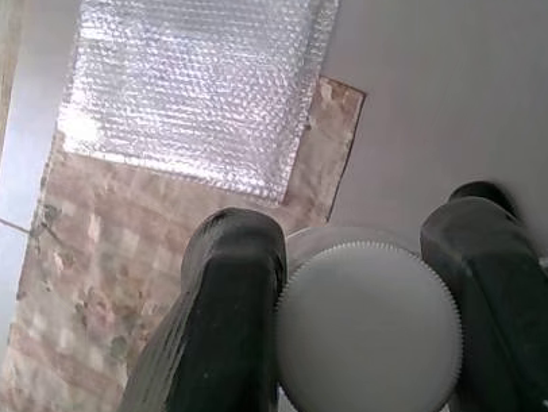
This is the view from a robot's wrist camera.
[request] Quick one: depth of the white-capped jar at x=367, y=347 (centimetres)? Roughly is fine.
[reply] It's about 7 centimetres away.
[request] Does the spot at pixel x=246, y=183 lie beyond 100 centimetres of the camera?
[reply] No.
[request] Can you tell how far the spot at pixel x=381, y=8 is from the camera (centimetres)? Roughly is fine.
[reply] About 59 centimetres from the camera.
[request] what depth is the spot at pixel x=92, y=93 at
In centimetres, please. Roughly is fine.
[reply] About 72 centimetres from the camera.
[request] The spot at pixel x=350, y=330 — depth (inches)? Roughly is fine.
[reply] It's about 3 inches away.
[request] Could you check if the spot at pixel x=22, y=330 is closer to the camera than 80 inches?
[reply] Yes.
